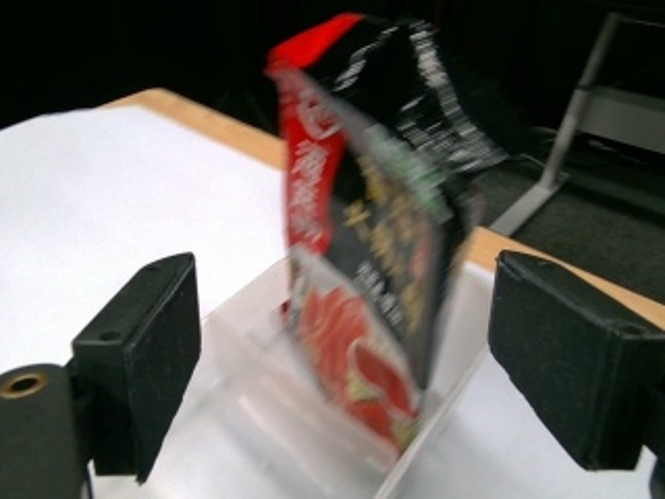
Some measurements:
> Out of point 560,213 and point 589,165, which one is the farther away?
point 589,165
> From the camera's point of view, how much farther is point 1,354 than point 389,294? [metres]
0.12 metres
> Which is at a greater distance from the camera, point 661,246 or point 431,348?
point 661,246
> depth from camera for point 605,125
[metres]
1.53 metres
